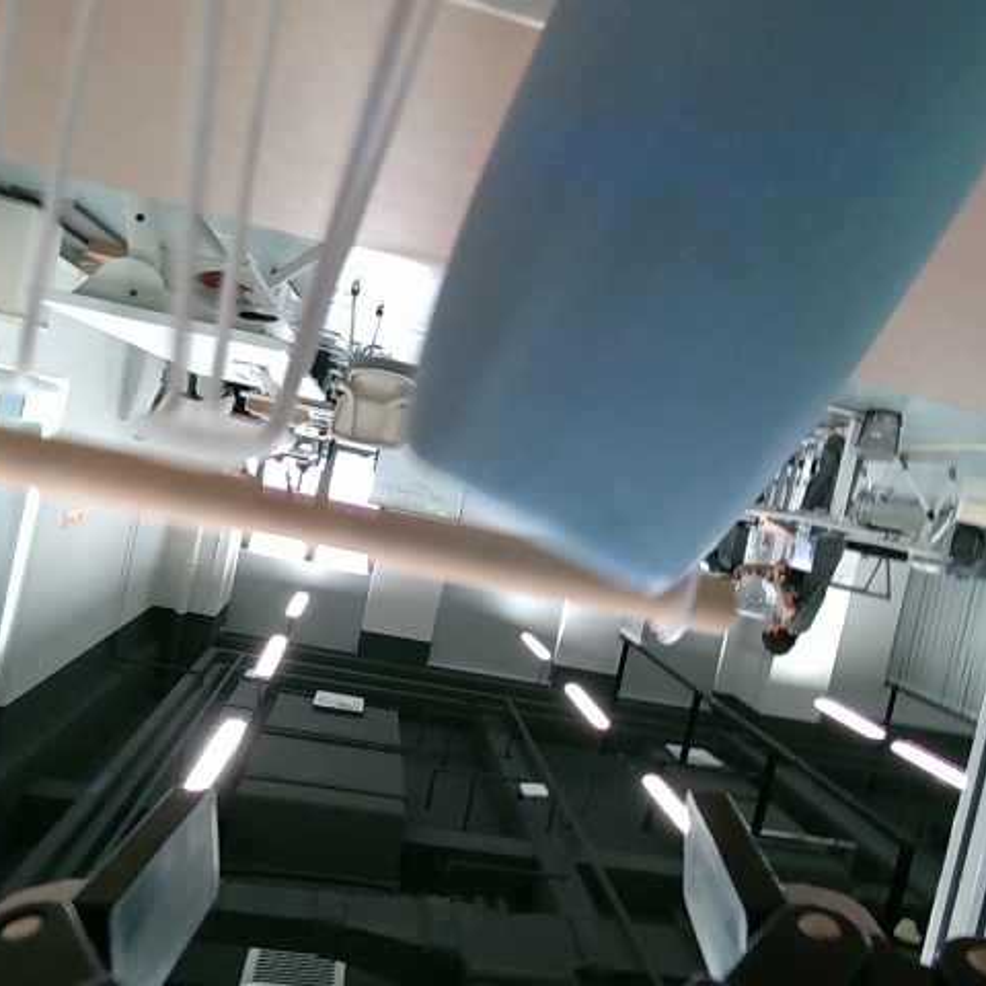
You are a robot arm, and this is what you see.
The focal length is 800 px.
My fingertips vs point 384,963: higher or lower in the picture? higher
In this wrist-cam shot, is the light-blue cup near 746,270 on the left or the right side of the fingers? right
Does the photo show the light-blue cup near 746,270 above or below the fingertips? above
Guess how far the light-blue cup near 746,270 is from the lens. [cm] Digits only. 12.3
